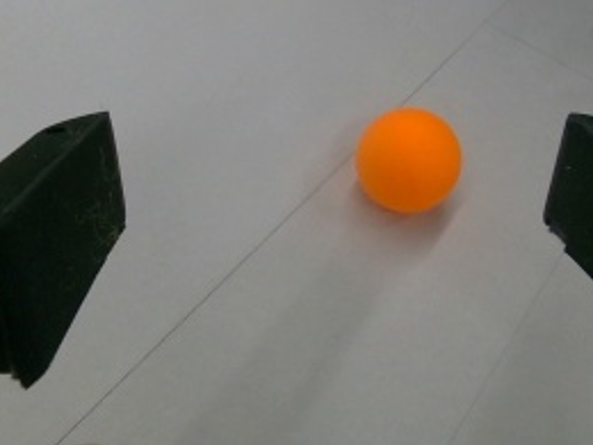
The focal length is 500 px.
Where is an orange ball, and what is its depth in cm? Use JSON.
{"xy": [409, 151], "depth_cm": 17.6}
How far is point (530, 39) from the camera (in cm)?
26.9
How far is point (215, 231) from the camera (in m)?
0.193
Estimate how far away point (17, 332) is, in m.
0.067
